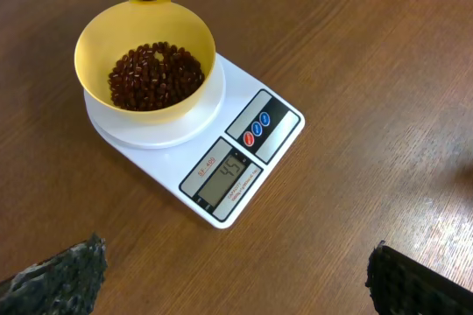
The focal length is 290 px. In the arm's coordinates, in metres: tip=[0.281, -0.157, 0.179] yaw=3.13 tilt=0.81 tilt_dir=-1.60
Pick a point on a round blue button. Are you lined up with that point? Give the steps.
Round blue button: pixel (257, 128)
Going straight down, the gripper lands at: (233, 261)
Gap right in the picture ≈ 0.021 m
Gap up in the picture ≈ 0.133 m
Picture right, in the arm's axes = (cos(yaw), sin(yaw)) = (cos(3.13), sin(3.13)) = (-1.000, 0.012)
Picture up, in the arm's axes = (-sin(yaw), cos(yaw)) = (-0.012, -1.000)
Move = gap right * picture right + gap up * picture up = 0.021 * (-1.000, 0.012) + 0.133 * (-0.012, -1.000) = (-0.023, -0.133) m
Goal = tip + move = (0.281, -0.157) + (-0.023, -0.133) = (0.258, -0.290) m
Length of the move = sqrt((-0.023)^2 + (-0.133)^2) = 0.135 m
Lined up (within 0.02 m)? 0.135 >= 0.02, so no
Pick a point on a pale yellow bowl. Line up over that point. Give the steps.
Pale yellow bowl: pixel (137, 23)
Going straight down, the gripper lands at: (233, 261)
Gap right in the picture ≈ -0.101 m
Gap up in the picture ≈ 0.218 m
Picture right, in the arm's axes = (cos(yaw), sin(yaw)) = (cos(3.13), sin(3.13)) = (-1.000, 0.012)
Picture up, in the arm's axes = (-sin(yaw), cos(yaw)) = (-0.012, -1.000)
Move = gap right * picture right + gap up * picture up = -0.101 * (-1.000, 0.012) + 0.218 * (-0.012, -1.000) = (0.098, -0.219) m
Goal = tip + move = (0.281, -0.157) + (0.098, -0.219) = (0.379, -0.376) m
Length of the move = sqrt(0.098^2 + (-0.219)^2) = 0.240 m
Lined up to begin with (within 0.02 m)? 0.240 >= 0.02, so no
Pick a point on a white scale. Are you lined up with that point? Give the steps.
White scale: pixel (210, 154)
Going straight down, the gripper lands at: (233, 261)
Gap right in the picture ≈ -0.026 m
Gap up in the picture ≈ 0.101 m
Picture right, in the arm's axes = (cos(yaw), sin(yaw)) = (cos(3.13), sin(3.13)) = (-1.000, 0.012)
Picture up, in the arm's axes = (-sin(yaw), cos(yaw)) = (-0.012, -1.000)
Move = gap right * picture right + gap up * picture up = -0.026 * (-1.000, 0.012) + 0.101 * (-0.012, -1.000) = (0.025, -0.101) m
Goal = tip + move = (0.281, -0.157) + (0.025, -0.101) = (0.306, -0.258) m
Length of the move = sqrt(0.025^2 + (-0.101)^2) = 0.104 m
Lined up (within 0.02 m)? 0.104 >= 0.02, so no
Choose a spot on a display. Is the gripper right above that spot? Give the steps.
Display: pixel (224, 178)
Going straight down, the gripper lands at: (233, 261)
Gap right in the picture ≈ -0.011 m
Gap up in the picture ≈ 0.078 m
Picture right, in the arm's axes = (cos(yaw), sin(yaw)) = (cos(3.13), sin(3.13)) = (-1.000, 0.012)
Picture up, in the arm's axes = (-sin(yaw), cos(yaw)) = (-0.012, -1.000)
Move = gap right * picture right + gap up * picture up = -0.011 * (-1.000, 0.012) + 0.078 * (-0.012, -1.000) = (0.010, -0.078) m
Goal = tip + move = (0.281, -0.157) + (0.010, -0.078) = (0.291, -0.235) m
Length of the move = sqrt(0.010^2 + (-0.078)^2) = 0.079 m
Lined up (within 0.02 m)? 0.079 >= 0.02, so no
